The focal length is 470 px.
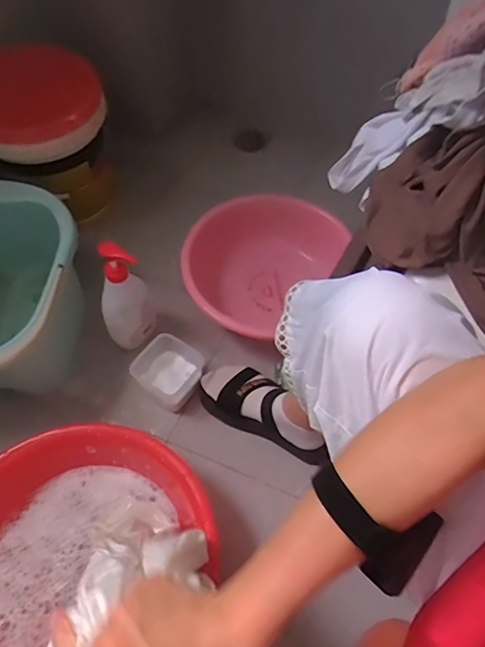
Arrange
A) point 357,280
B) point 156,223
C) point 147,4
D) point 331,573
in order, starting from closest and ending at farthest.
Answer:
1. point 331,573
2. point 357,280
3. point 147,4
4. point 156,223

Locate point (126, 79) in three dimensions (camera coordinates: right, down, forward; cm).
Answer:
(-30.6, -64.4, 131.8)

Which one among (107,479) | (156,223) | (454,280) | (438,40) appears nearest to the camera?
(454,280)

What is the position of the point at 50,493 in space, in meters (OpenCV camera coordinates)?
(-0.302, 0.269, 0.740)

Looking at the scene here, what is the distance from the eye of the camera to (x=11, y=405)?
85.7 cm

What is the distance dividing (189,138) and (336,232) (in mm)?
646

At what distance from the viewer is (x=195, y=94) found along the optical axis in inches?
51.50

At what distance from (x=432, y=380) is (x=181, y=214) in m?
1.385

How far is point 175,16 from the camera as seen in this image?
118.7 centimetres

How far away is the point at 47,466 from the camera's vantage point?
0.710 meters

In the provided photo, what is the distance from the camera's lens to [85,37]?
1260 millimetres

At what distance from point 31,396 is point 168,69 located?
906 millimetres

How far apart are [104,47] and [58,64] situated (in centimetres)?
43.2

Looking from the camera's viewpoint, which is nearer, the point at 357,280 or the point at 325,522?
the point at 325,522

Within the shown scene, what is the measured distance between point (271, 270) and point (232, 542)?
0.549 meters

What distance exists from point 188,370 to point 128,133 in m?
0.901

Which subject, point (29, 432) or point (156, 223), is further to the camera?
point (156, 223)

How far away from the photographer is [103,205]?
1.067 meters

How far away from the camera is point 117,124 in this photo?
1.349 meters

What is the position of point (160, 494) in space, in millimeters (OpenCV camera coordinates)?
(-131, 276, 749)

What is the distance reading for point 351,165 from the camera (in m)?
0.604

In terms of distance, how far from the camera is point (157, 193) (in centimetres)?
157.3

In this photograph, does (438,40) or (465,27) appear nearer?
(465,27)
